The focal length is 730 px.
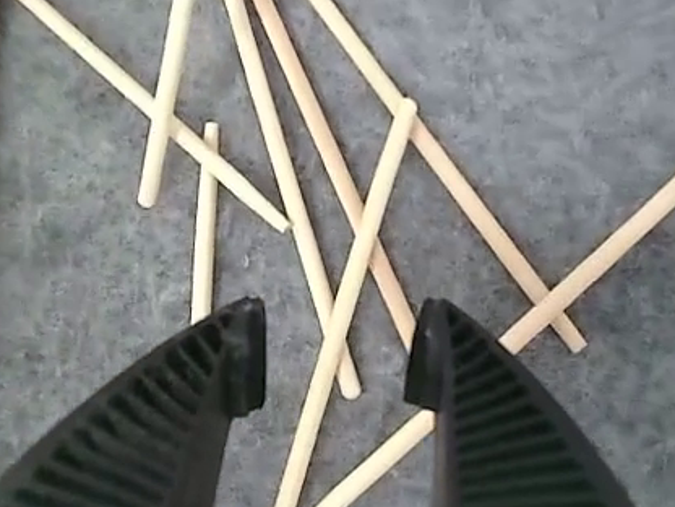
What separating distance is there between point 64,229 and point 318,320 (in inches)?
3.27

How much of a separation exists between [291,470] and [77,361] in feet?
0.232

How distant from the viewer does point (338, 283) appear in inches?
8.27

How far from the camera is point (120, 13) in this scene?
231mm

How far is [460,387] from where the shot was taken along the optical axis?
11.0cm

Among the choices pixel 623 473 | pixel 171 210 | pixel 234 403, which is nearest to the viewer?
pixel 234 403

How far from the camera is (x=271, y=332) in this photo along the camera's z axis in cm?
21.0

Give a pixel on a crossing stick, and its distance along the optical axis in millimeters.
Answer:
[374, 221], 203 millimeters

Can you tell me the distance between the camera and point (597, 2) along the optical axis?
0.705ft

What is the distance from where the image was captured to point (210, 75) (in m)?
0.225

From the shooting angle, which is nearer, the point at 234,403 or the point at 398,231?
the point at 234,403

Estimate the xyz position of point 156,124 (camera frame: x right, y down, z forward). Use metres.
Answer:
(-0.052, -0.037, 0.207)

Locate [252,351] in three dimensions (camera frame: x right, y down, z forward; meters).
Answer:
(-0.014, 0.016, 0.122)

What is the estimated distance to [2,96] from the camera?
0.758 feet

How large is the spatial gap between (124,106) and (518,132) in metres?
0.121

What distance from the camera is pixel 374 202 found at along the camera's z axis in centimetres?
20.4

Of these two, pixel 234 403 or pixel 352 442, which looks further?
pixel 352 442

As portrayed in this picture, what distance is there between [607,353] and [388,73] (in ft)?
0.329
